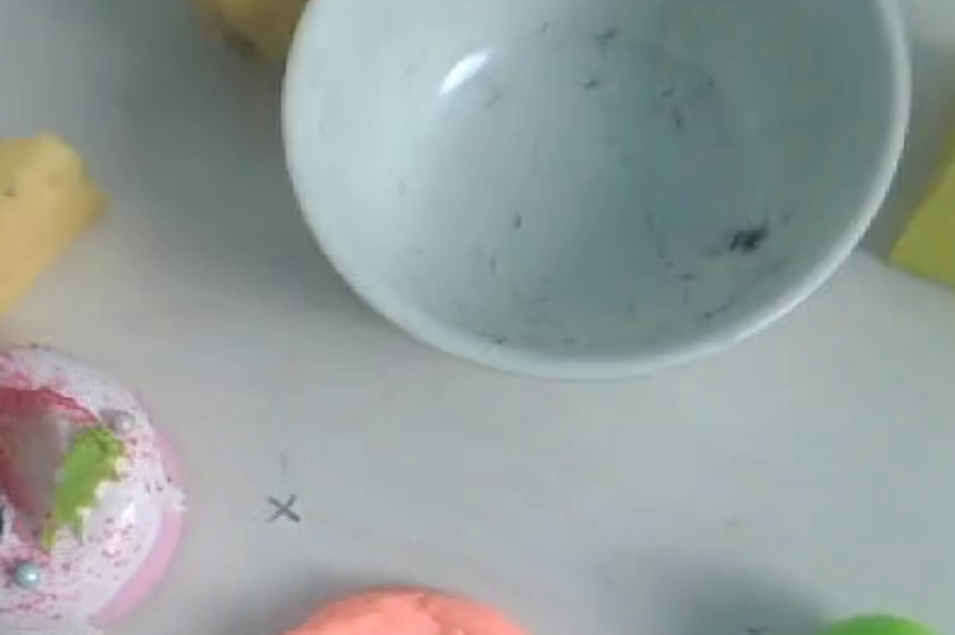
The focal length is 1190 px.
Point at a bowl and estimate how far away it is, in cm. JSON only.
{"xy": [585, 149], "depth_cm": 29.6}
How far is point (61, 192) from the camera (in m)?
0.30
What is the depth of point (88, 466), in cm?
25.5
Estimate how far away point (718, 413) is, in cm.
28.5
